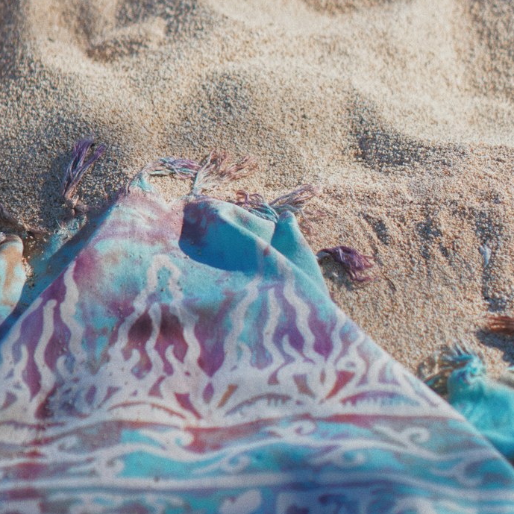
**How far into the scene is the tassel at <204, 170>, counting from the camera? (Unit: centimeters) Just the number.**
80

**Depth of the surface at <151, 241> from the viewer? (Unit: centimeters) Just the number.**
74

**Which of the surface at <257, 257> and the surface at <412, 26> is the camera farther from?**
surface at <412, 26>

**distance camera the surface at <165, 380>
(Unit: centimeters) Just the number.**
68

